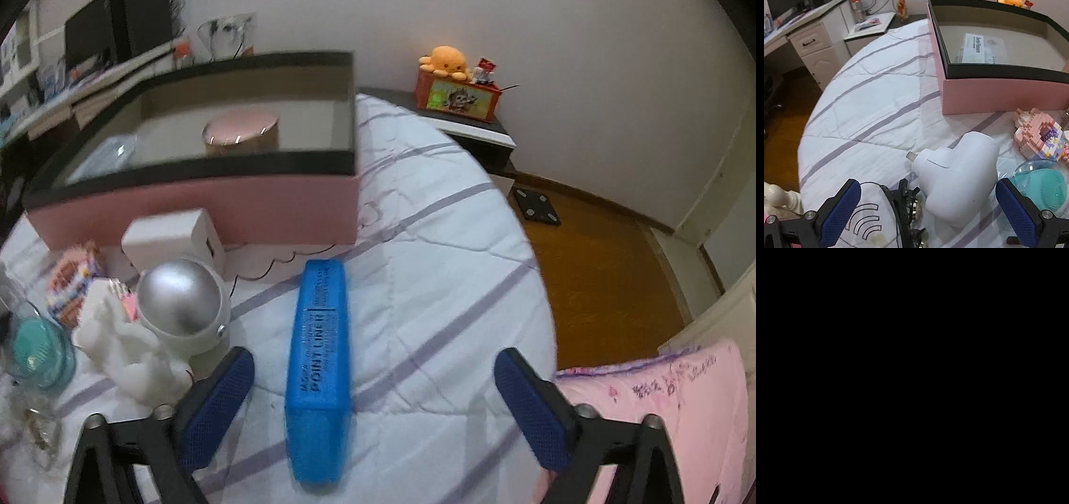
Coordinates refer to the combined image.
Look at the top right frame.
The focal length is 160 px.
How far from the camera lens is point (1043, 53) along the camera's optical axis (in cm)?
21.1

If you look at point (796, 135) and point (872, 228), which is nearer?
point (872, 228)

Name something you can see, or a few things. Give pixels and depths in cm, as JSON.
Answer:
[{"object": "table", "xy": [878, 107], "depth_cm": 17.1}]

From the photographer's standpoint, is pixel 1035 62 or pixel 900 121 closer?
pixel 900 121

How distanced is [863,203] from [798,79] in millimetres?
2097

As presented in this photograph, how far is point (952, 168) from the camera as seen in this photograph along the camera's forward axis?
0.089 m

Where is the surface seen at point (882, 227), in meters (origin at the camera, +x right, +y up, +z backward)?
(-0.028, -0.079, -0.106)

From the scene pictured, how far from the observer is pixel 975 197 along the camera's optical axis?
82 mm

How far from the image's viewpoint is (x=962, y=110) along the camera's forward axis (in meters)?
0.152

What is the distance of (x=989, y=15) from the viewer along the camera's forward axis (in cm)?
25.5

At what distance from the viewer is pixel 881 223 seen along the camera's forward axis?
0.353 feet

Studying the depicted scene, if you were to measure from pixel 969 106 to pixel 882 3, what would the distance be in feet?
4.381

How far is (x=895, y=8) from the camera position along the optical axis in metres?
1.066

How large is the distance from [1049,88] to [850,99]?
0.725 ft

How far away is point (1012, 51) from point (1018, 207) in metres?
0.243

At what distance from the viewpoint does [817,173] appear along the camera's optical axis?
135mm

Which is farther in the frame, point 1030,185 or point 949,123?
point 949,123

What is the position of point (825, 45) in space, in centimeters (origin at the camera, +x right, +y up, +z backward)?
(-56.6, 49.0, -81.4)
